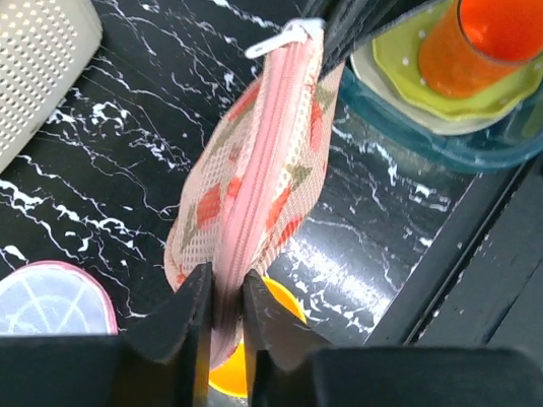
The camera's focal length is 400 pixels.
Query: Should someone behind the camera, looking the same way, grab the yellow-green plate seen at (397, 47) with their right or left hand if they want to reach across their body?
Result: left
Query: Reading the camera's view from left to right, is the gripper reached before the orange cup seen at (498, 26)?
Result: yes
